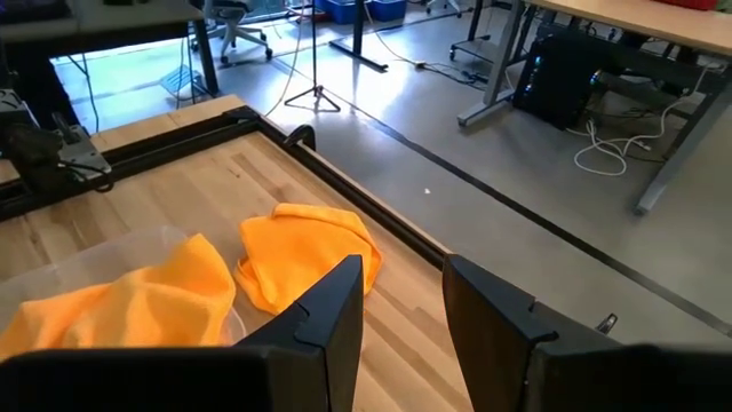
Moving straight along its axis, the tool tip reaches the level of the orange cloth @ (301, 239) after 37.5 cm.
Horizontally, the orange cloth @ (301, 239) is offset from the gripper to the left.
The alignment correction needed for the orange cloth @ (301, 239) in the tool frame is 11.1 cm left and 17.2 cm down.
